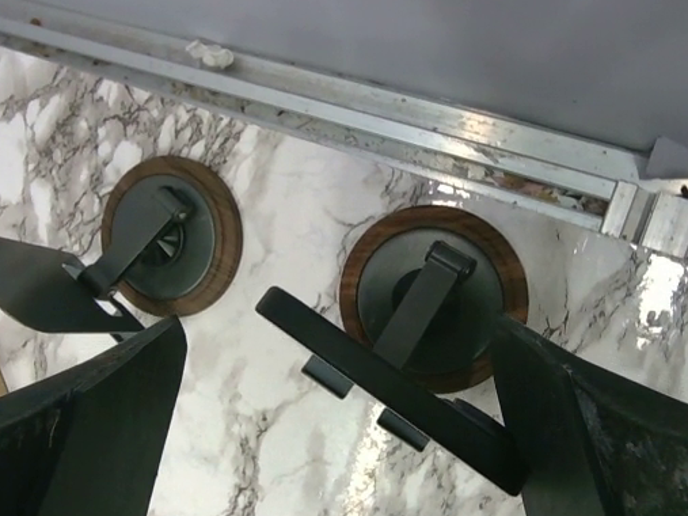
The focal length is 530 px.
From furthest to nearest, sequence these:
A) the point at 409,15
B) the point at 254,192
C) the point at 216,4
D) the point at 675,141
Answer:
the point at 254,192
the point at 216,4
the point at 675,141
the point at 409,15

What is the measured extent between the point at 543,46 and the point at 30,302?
23.6 centimetres

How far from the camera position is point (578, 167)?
0.268m

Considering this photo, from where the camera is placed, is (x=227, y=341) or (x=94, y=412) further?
(x=227, y=341)

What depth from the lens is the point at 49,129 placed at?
1.124ft

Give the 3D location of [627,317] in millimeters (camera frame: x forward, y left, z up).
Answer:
(240, -130, -27)

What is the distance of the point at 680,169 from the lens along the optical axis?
0.838ft

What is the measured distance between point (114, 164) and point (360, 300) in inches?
6.98

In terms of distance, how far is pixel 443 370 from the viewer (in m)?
0.256

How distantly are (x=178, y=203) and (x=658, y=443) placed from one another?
0.865 ft

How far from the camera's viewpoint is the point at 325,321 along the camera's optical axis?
0.383ft

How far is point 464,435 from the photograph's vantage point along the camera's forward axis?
112 mm

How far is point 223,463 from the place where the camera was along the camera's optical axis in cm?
31.1

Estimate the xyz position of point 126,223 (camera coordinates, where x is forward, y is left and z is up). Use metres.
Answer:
(0.296, 0.120, 0.019)

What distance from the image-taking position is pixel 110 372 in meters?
0.106

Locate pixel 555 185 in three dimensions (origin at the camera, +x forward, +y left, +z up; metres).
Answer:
(0.266, -0.107, 0.037)

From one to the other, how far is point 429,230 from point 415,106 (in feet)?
0.263

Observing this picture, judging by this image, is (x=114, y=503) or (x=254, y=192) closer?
(x=114, y=503)

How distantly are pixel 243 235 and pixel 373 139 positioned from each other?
90mm

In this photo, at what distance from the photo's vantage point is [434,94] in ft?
0.952

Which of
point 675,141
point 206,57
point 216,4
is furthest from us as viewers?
point 206,57

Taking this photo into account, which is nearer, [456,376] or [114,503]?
[114,503]

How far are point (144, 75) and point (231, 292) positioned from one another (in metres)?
0.147
